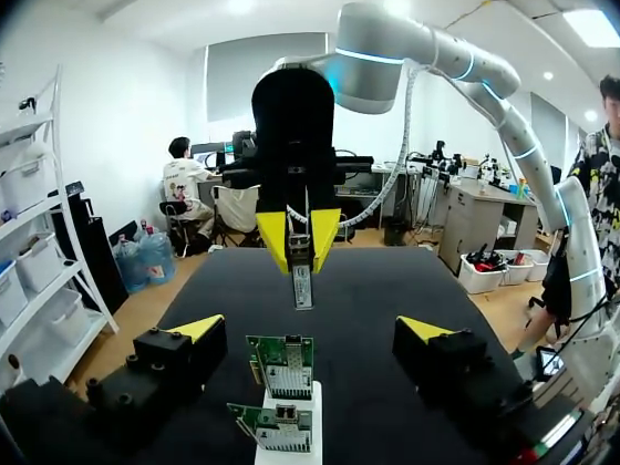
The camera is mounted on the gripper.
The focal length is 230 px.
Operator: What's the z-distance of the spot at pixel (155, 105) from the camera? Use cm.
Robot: 204.1 cm
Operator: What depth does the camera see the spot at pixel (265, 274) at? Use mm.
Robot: 569 mm
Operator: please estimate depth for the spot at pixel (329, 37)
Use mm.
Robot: 2218 mm
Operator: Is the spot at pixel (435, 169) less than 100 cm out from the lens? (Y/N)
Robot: N
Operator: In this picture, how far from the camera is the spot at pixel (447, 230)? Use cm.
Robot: 192.4 cm
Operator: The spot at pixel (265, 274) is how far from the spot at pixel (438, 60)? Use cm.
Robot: 58.1 cm
